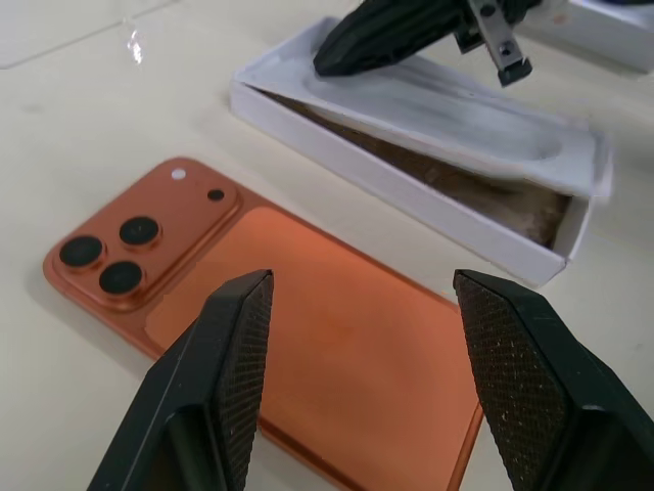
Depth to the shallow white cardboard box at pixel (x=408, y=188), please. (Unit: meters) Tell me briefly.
Approximately 0.187 metres.
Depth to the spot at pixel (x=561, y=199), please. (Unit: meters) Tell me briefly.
Approximately 0.199 metres.
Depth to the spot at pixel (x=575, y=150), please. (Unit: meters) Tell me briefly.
Approximately 0.190 metres.
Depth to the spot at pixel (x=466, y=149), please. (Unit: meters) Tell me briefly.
Approximately 0.180 metres.
